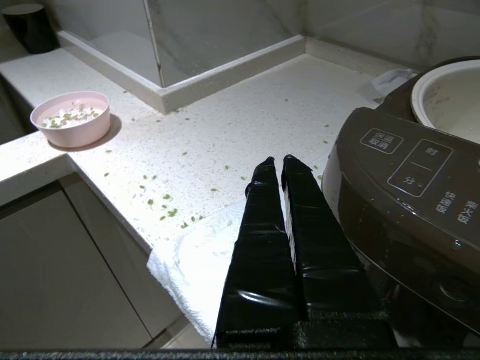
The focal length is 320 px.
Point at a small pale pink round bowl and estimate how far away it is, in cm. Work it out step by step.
Position in the image: (80, 135)
Edges: (34, 125), (109, 115)
Span in the image = √((109 − 34)² + (125 − 115)²) = 76 px
Actual span ≈ 11.9 cm
Distance = focal length × actual span / span in the image = 320 × 11.9 / 76 = 50.1 cm
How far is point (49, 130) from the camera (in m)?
0.486
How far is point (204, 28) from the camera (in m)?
0.590
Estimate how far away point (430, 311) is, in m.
0.178
